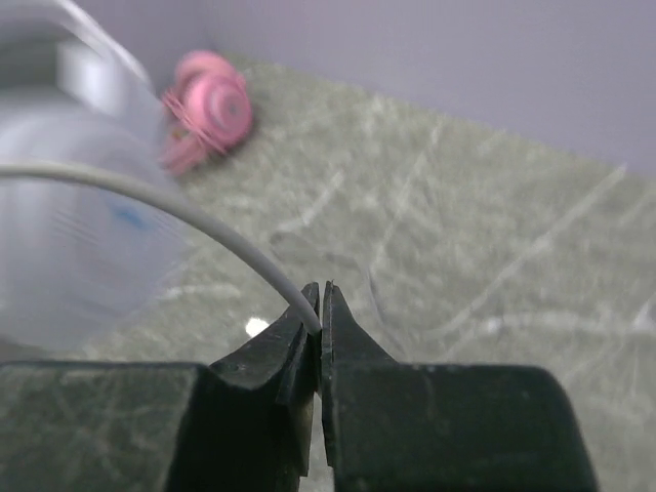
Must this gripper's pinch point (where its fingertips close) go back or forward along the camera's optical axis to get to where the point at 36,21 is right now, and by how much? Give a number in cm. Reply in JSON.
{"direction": "forward", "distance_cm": 4.4}

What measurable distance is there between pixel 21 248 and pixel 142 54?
0.767m

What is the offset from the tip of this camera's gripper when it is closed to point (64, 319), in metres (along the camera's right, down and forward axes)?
(-0.092, 0.009, -0.006)

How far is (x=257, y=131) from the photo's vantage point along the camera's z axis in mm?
670

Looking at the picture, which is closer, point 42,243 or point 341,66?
point 42,243

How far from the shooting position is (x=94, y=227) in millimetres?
144

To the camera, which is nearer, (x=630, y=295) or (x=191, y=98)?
(x=630, y=295)

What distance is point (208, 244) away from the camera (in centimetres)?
55.2

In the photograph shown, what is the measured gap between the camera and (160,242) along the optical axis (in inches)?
6.65

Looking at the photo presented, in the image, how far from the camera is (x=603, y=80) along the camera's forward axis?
44.2 cm

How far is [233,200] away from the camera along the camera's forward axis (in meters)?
0.590

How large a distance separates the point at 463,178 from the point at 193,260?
0.376 meters

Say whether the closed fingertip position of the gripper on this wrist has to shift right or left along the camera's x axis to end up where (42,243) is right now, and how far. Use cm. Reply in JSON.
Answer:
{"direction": "left", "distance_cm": 9.1}

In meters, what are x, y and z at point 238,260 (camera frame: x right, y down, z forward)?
(-0.127, 0.022, 0.527)

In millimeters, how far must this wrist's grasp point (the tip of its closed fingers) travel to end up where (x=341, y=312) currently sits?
37

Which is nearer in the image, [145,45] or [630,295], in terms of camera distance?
[630,295]

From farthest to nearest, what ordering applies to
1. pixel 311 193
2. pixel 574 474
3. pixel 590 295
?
pixel 311 193 > pixel 590 295 > pixel 574 474

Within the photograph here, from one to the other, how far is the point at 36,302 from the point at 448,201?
1.498 feet

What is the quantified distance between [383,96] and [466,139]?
0.551ft

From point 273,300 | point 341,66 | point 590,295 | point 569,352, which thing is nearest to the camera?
point 569,352

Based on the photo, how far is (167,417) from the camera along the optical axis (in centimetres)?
3.1

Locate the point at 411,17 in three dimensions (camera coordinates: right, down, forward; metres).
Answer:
(0.101, -0.301, 0.533)

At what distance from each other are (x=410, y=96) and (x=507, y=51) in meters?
0.175

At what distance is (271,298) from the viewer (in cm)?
48.3

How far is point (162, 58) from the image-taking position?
0.786 meters

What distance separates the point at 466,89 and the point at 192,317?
477mm

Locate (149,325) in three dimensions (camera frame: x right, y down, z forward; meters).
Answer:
(-0.231, 0.101, 0.497)
